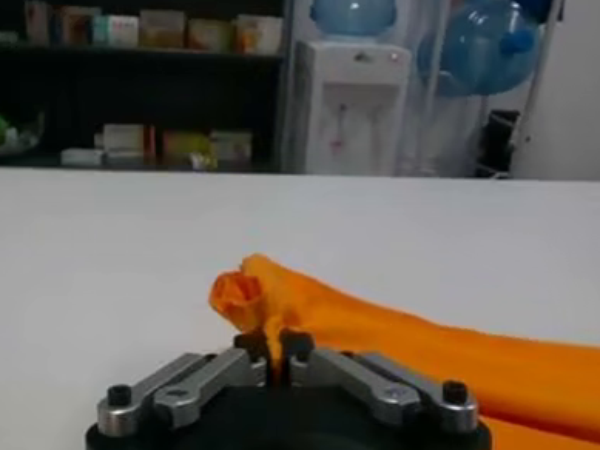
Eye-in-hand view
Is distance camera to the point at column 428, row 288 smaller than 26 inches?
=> Yes
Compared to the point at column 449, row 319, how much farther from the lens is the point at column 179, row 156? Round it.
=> Around 55 inches
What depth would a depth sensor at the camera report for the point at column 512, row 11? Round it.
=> Around 62 inches
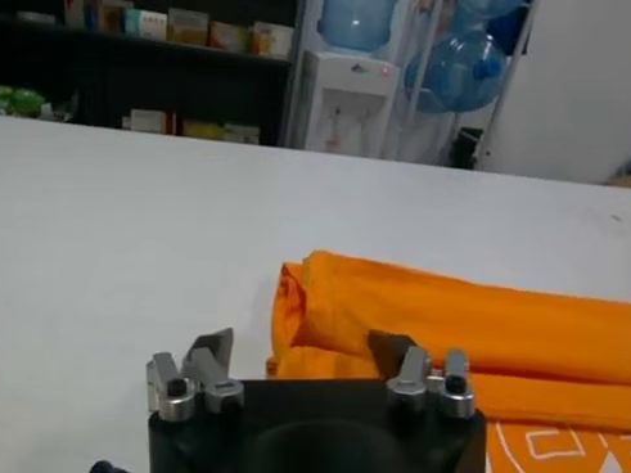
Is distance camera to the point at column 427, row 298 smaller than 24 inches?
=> Yes
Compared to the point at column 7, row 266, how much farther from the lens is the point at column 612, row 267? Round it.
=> Around 7 inches
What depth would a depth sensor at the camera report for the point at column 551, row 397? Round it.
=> Around 9 inches
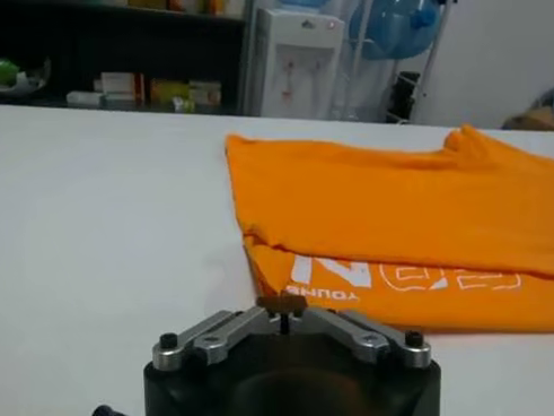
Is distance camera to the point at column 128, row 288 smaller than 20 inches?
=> Yes
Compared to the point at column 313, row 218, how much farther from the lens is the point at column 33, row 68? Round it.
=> Around 47 inches
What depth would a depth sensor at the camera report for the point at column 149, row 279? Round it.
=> Around 10 inches
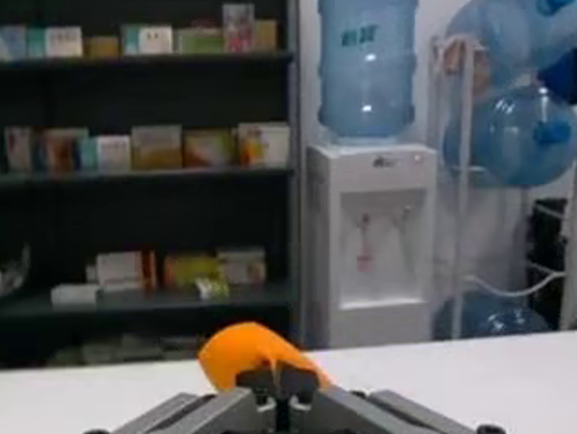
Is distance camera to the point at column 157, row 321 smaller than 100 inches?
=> Yes
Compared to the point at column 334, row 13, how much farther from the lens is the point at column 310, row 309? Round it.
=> Around 11 inches
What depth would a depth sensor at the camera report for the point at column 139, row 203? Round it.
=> Around 74 inches
